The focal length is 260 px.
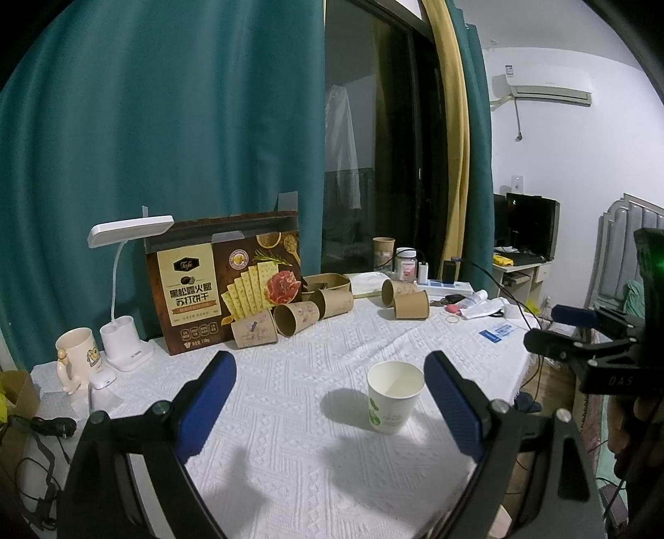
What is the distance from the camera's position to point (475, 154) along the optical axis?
984 mm

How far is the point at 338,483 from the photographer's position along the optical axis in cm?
22.5

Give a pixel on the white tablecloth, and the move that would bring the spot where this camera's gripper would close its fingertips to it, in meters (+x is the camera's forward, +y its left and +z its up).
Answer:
[291,456], offset (0.131, 0.048, -0.183)

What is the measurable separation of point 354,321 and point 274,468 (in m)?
0.409

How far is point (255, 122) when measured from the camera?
0.535 metres

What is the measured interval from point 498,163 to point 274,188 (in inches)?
83.32

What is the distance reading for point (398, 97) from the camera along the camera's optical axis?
3.759 ft

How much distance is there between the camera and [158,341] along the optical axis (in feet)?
1.604

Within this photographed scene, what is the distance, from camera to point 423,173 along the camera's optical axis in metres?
1.202

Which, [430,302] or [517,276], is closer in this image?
[430,302]

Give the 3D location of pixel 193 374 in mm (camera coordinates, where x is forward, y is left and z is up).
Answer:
(401, 252, -171)

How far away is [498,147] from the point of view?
166.5 centimetres

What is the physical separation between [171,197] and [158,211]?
1.70 inches

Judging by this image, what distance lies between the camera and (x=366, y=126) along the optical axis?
4.453ft

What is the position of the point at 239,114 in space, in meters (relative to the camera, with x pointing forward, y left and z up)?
(0.513, 0.226, 0.421)

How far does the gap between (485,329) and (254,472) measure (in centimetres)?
56.9

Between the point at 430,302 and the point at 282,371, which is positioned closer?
the point at 282,371

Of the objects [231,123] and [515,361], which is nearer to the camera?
[515,361]
